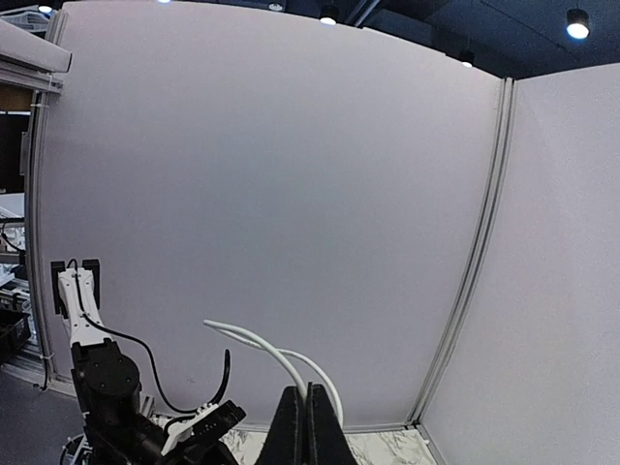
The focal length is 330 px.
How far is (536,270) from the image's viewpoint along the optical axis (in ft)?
1.83

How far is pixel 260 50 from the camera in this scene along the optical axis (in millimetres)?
585

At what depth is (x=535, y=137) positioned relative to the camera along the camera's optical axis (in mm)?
590

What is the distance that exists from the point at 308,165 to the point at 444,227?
0.35m

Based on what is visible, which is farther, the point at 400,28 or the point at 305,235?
the point at 400,28

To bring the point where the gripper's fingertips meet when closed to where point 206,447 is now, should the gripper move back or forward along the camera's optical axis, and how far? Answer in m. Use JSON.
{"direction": "forward", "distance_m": 0.193}

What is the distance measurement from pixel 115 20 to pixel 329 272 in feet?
2.33

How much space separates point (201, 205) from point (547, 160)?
2.355 feet

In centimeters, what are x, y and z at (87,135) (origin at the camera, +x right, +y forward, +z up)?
(-43.9, 56.8, 19.3)

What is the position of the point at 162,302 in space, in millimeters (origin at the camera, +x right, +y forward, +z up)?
(-303, 669, -158)

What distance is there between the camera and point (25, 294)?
95.8 cm

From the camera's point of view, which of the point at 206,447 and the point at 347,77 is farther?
the point at 347,77

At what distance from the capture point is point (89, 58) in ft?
1.74

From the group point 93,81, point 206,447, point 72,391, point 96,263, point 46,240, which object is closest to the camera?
point 206,447

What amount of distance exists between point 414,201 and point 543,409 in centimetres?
51.3

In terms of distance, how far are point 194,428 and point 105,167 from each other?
21.23 inches

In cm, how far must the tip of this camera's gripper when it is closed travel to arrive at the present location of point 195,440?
26.7

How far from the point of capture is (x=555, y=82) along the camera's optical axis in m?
0.52

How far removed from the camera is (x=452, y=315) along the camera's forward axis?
0.79 metres

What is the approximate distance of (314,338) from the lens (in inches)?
29.18

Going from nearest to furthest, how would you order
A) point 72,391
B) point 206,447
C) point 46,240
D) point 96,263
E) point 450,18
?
point 206,447, point 96,263, point 46,240, point 72,391, point 450,18

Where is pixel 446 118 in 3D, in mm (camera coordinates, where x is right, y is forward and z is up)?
(321, 671, 248)

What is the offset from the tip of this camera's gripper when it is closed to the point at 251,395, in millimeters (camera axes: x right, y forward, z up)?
(-126, 656, -358)

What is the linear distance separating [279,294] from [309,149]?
0.31 metres

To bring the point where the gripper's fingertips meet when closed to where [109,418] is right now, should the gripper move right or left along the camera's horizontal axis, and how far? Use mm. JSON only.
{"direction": "left", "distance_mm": 197}

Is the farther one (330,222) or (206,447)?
(330,222)

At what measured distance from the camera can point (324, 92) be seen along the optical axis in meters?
0.62
